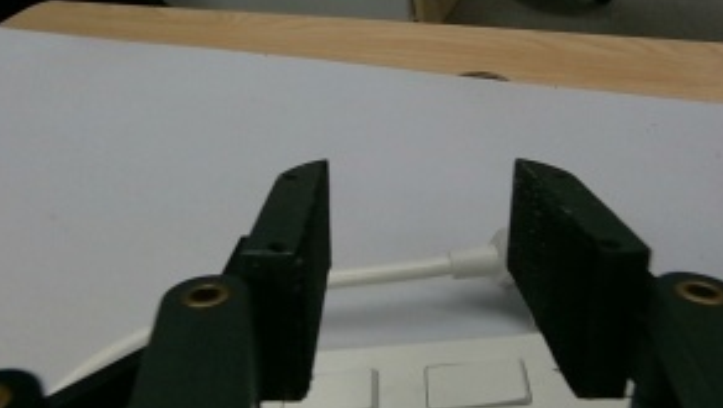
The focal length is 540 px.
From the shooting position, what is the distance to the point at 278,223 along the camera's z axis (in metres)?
0.08

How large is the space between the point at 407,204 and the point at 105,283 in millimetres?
143

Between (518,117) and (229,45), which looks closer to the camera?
(518,117)

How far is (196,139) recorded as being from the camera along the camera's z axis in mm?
321

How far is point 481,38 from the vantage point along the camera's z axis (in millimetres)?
386

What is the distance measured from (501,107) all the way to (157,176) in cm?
19.5

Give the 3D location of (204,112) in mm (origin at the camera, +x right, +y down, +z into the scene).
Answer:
(-100, -59, 342)

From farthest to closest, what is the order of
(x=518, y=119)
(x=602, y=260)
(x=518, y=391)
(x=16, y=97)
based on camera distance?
(x=16, y=97), (x=518, y=119), (x=518, y=391), (x=602, y=260)

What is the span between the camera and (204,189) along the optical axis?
0.29m

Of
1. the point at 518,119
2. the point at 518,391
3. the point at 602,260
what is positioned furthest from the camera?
the point at 518,119

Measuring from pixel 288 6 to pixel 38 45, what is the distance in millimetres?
1156

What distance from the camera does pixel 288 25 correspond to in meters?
0.46

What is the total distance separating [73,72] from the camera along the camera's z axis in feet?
1.37

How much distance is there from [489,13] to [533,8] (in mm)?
137

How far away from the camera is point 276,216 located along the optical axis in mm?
85

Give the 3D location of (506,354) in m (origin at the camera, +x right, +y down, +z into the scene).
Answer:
(0.044, 0.045, 0.164)

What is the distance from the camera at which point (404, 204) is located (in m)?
0.25

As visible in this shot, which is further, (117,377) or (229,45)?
(229,45)

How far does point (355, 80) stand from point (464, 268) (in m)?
0.18

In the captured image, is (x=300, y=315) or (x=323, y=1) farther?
(x=323, y=1)

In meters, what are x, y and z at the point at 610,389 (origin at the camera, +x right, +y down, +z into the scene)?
(0.035, 0.026, 0.076)

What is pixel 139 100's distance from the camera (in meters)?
0.37

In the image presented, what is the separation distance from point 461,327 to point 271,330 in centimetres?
13.6
